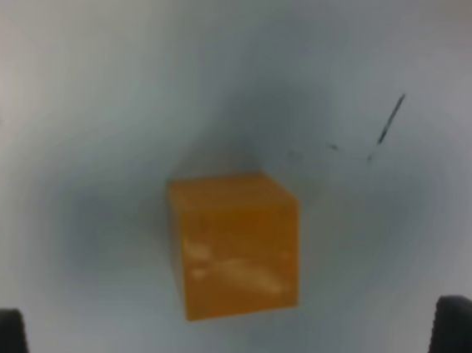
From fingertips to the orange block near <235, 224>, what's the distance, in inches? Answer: 1.9 in
